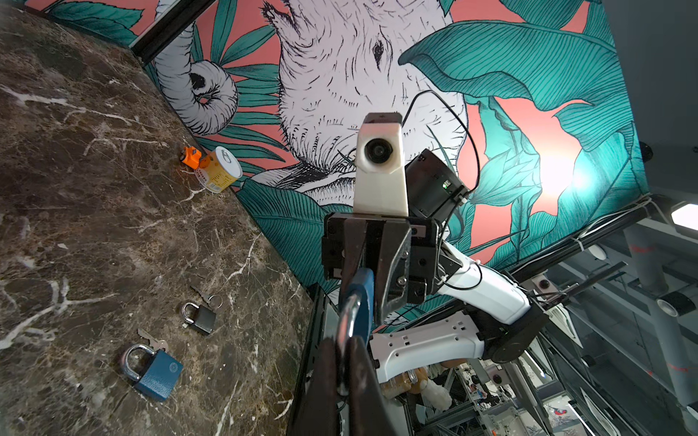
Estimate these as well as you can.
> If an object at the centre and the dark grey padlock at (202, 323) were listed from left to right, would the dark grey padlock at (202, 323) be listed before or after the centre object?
before
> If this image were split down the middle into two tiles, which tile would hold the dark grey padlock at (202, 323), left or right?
left
